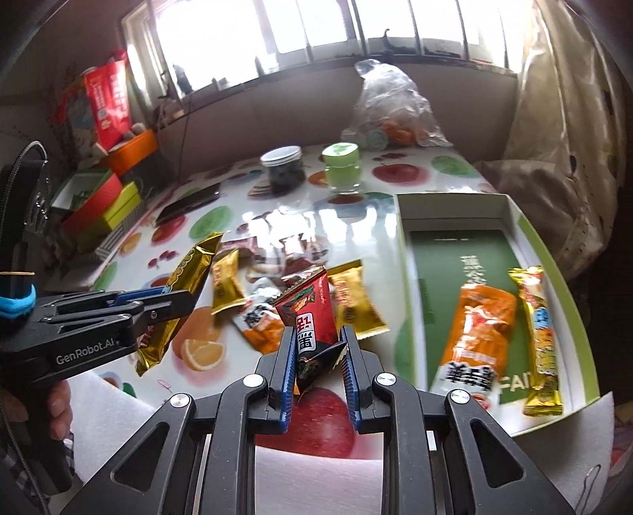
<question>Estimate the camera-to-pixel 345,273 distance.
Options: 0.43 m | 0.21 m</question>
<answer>0.21 m</answer>
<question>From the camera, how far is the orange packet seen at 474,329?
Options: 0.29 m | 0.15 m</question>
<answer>0.15 m</answer>
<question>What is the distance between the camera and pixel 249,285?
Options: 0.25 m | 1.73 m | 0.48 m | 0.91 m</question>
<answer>0.25 m</answer>
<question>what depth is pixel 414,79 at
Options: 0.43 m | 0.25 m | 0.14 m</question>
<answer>0.43 m</answer>
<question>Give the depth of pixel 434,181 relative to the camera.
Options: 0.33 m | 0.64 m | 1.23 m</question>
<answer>0.33 m</answer>
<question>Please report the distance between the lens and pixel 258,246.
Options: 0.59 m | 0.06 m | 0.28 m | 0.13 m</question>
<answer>0.28 m</answer>
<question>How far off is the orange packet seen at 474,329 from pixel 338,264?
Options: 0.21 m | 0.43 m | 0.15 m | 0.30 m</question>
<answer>0.15 m</answer>
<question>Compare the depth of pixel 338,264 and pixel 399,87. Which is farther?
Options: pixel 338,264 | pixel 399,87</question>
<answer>pixel 399,87</answer>
